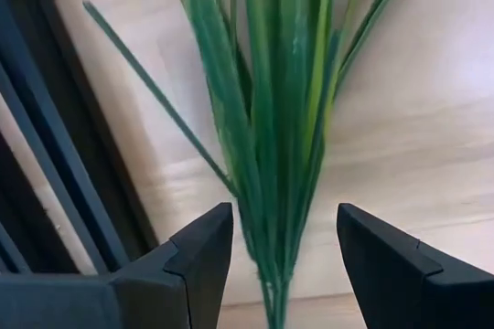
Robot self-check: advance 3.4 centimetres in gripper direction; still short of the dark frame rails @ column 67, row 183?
no

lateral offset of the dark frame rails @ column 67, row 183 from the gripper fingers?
It's 0.092 metres left.

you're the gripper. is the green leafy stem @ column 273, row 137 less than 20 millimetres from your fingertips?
no

